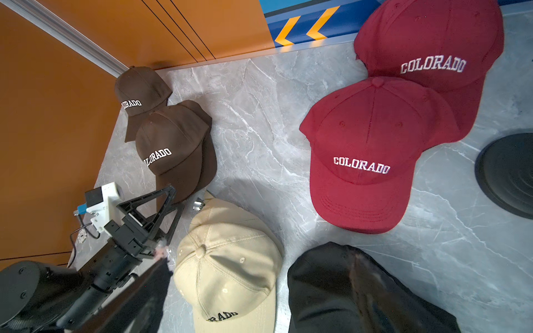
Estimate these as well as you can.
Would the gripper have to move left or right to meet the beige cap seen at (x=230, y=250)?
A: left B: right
A
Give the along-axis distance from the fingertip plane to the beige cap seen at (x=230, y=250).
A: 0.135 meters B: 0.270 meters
A
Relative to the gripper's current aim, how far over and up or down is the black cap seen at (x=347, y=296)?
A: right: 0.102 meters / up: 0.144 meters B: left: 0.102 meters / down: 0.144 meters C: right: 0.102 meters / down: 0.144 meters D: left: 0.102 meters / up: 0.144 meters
C
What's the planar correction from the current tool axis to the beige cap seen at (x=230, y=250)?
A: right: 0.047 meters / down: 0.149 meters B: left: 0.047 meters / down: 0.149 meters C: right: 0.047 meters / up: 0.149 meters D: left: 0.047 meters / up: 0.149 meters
B
